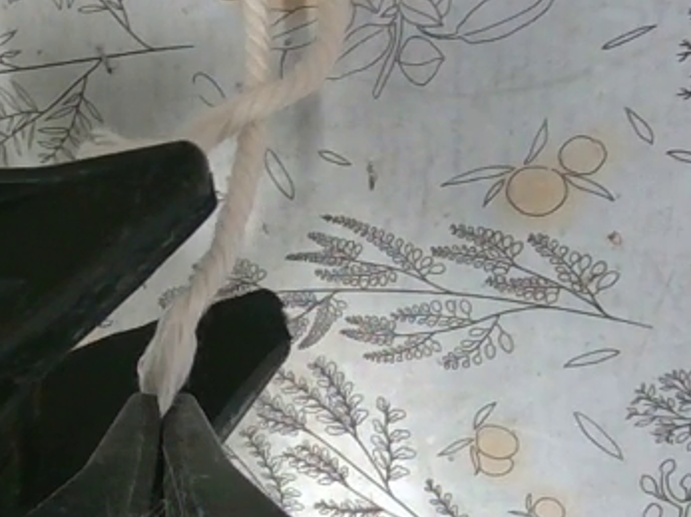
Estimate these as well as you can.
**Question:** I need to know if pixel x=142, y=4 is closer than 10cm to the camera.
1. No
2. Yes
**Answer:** 1

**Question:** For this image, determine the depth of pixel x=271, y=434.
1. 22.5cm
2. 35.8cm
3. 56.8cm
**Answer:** 1

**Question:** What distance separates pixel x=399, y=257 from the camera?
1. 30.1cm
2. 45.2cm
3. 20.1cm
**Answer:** 3

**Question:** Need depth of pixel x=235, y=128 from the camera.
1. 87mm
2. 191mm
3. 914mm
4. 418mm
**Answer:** 2

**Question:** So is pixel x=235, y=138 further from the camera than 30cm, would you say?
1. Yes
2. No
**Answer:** 2

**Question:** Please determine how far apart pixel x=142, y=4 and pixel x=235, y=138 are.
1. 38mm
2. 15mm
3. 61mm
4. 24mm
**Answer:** 1

